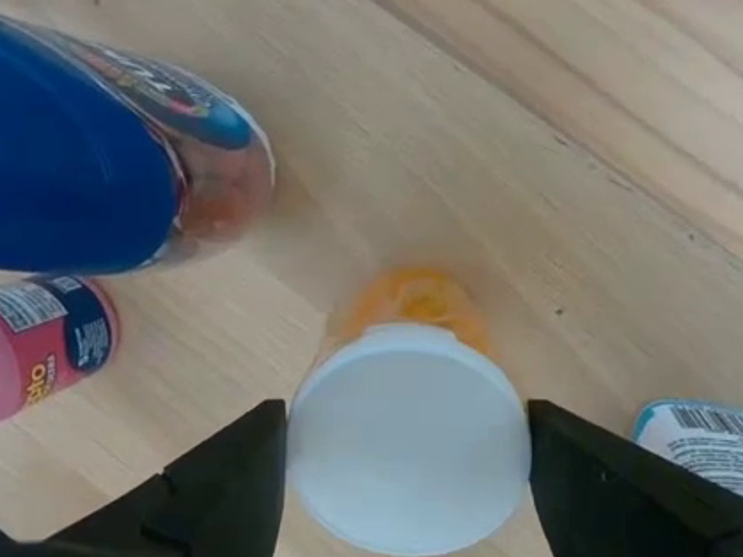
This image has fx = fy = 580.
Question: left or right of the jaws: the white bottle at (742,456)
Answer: right

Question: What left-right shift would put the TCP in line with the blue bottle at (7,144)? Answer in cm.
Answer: left 6.5 cm

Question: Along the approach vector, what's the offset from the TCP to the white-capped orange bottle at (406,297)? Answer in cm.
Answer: about 4.8 cm

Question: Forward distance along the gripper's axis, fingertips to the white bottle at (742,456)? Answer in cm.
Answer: about 1.4 cm

